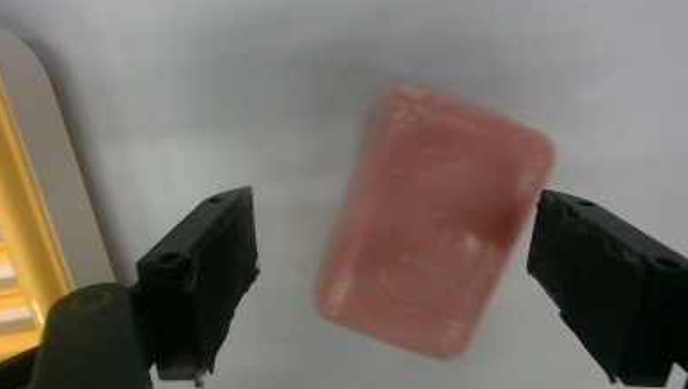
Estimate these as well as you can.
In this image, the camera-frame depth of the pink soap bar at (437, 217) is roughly eleven centimetres.
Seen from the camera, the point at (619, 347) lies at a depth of seven centimetres.
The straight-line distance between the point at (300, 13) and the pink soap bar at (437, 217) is eight centimetres.
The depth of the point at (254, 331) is sixteen centimetres.
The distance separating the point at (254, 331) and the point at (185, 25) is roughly twelve centimetres.
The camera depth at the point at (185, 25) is thirteen centimetres.
